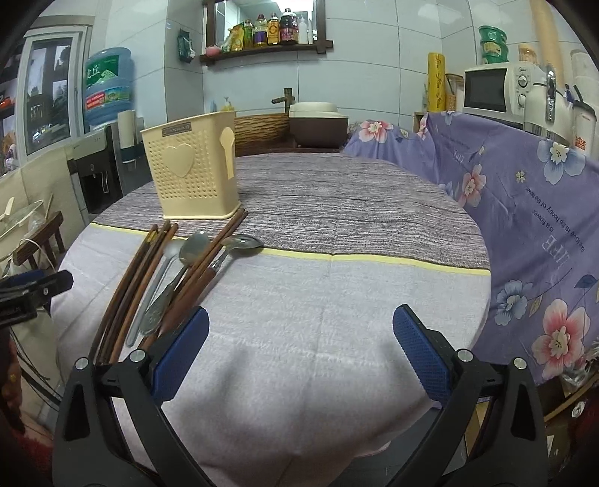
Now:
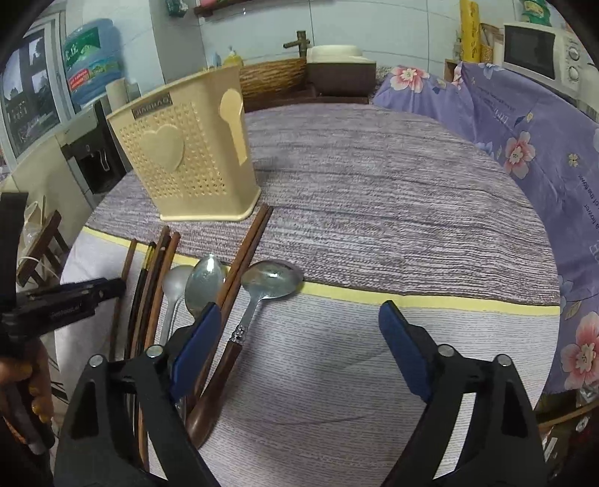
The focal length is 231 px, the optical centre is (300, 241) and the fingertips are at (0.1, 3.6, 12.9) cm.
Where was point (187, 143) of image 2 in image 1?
[195, 158]
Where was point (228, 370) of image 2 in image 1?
[203, 287]
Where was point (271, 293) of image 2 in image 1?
[240, 247]
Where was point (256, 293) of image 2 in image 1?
[230, 246]
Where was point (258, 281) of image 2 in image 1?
[232, 242]
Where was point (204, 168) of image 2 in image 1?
[204, 177]
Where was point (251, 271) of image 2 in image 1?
[228, 238]
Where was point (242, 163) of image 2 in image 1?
[230, 178]
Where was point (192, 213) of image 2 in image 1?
[189, 213]
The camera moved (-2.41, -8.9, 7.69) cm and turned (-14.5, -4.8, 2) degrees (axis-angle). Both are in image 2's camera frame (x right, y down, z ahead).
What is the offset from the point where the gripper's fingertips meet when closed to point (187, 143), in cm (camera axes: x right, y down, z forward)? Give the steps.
Same point in image 1: (195, 158)
Lens distortion: significant, but it mostly cancels in the depth
With the camera's turn undone = (195, 158) rotated by (14.5, 4.8, -2) degrees = (201, 92)
Shift in y = 92 - 143 = -51 px
Pixels from centre = 92 - 241 = -149 px
Depth = (focal length · move down - pixels from centre · move ahead) / shift = (231 · (-8.9) - (-149) · 7.69) / (-51) = (-2055.9 - (-1145.81)) / (-51) = -910.09 / (-51) = 17.8 cm
Right of the camera ≈ -10.3 cm
Down from the camera ≈ -9.0 cm
From the fingertips = (right, down, depth) - fingertips = (-10.3, -9.0, 17.8) - (0.1, 3.6, 12.9) = (-10.4, -12.6, 4.9) cm
Between the fingers? no
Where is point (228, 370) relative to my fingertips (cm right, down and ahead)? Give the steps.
Same point in image 1: (203, 287)
Lens distortion: too large to triangulate
Depth by eye ≈ 12.7 cm
Right of the camera ≈ -4.6 cm
Down from the camera ≈ 8.3 cm
From the fingertips = (right, down, depth) - fingertips = (-4.6, 8.3, 12.7) - (0.1, 3.6, 12.9) = (-4.7, 4.7, -0.2) cm
Between the fingers? no
